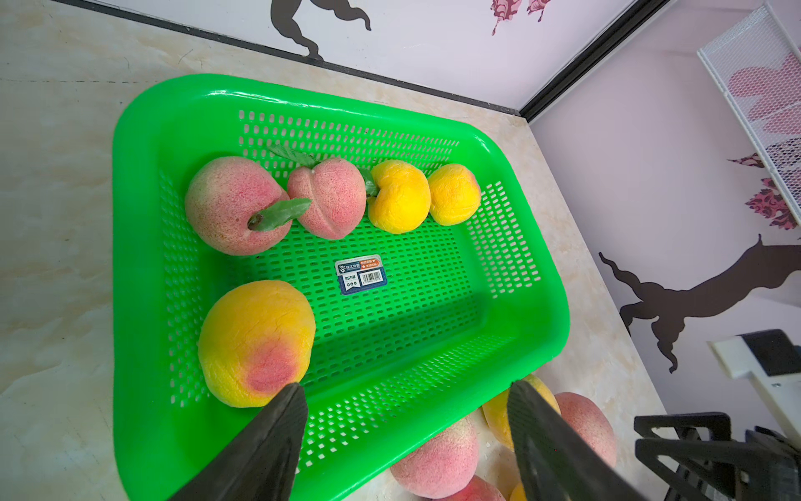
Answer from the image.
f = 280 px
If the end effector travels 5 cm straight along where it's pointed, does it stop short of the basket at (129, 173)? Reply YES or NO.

YES

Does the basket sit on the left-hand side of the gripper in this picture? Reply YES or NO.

YES

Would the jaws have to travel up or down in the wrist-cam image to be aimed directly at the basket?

up

